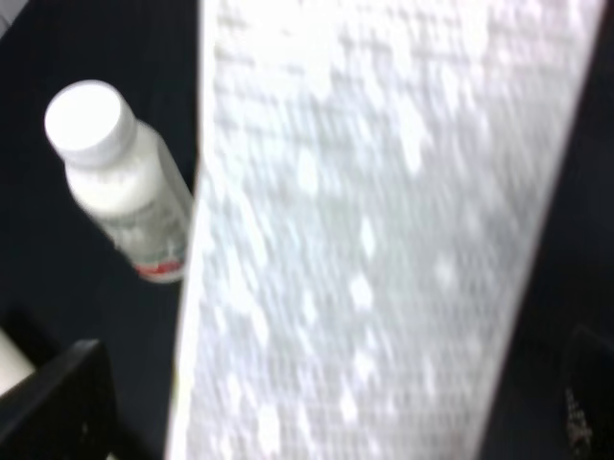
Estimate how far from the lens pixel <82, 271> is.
It's about 40.3 cm away.

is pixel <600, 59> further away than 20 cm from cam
yes

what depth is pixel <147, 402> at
Roughly 36.1 cm.

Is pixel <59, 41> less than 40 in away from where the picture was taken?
yes

